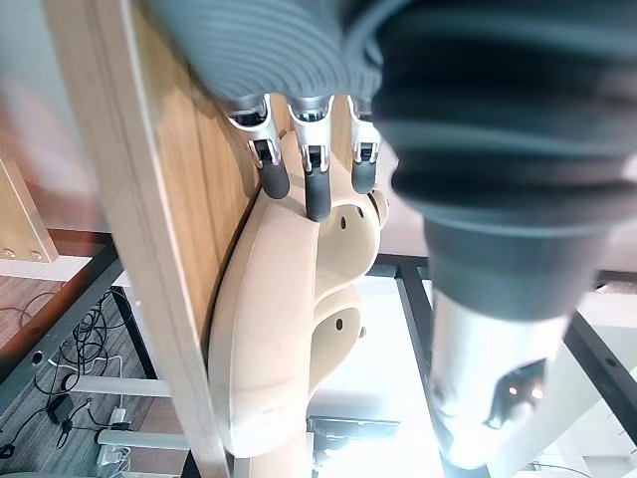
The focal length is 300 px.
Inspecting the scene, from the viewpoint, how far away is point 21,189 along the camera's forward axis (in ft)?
1.04

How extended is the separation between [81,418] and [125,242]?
4.984ft

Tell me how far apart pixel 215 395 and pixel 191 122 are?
0.239 ft

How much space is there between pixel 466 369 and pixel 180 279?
0.231ft

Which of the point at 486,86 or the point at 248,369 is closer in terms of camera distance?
the point at 486,86

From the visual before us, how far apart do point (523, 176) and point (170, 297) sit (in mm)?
78

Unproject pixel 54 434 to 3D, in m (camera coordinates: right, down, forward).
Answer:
(-0.950, 0.651, 1.019)

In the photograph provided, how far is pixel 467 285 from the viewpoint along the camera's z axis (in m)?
0.06

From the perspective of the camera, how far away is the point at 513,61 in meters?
0.04

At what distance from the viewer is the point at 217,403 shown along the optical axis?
85mm

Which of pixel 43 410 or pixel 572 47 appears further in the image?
pixel 43 410

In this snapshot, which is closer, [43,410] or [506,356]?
[506,356]

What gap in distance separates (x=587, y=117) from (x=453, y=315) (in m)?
0.04

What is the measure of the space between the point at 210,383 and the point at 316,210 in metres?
0.07

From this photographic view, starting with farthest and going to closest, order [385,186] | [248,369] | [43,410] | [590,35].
1. [43,410]
2. [385,186]
3. [248,369]
4. [590,35]

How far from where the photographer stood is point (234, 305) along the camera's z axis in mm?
87

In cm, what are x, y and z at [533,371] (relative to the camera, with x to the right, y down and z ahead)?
(4.6, 2.8, 6.7)

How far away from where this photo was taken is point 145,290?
72 mm

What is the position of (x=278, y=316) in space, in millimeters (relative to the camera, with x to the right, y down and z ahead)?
(-15, 21, 92)

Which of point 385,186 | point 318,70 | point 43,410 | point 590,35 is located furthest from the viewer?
point 43,410

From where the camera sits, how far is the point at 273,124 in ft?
0.31

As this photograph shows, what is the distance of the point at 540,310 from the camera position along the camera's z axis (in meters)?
0.06

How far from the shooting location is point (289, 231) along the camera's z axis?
110 mm
